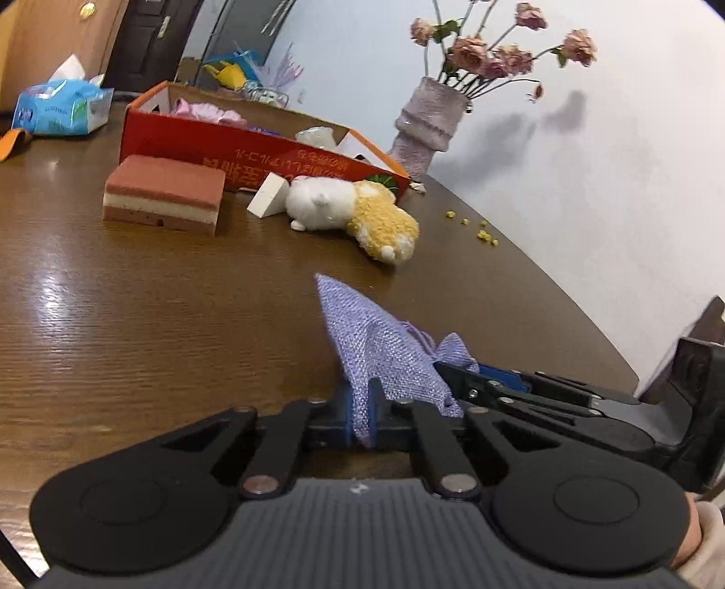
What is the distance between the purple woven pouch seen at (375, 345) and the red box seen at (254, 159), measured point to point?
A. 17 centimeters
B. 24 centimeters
B.
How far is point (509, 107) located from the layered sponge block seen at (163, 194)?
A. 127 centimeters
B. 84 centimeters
B.
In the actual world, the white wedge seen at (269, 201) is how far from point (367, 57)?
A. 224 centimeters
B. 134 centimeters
B.
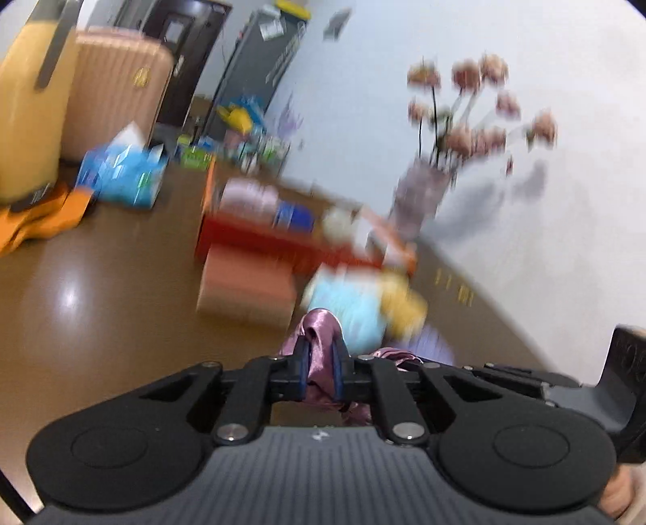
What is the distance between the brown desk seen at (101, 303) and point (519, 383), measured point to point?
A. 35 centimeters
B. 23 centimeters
A.
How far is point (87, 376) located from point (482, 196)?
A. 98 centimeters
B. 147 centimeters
A.
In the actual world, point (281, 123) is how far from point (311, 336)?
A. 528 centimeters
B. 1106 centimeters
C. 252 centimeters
C.
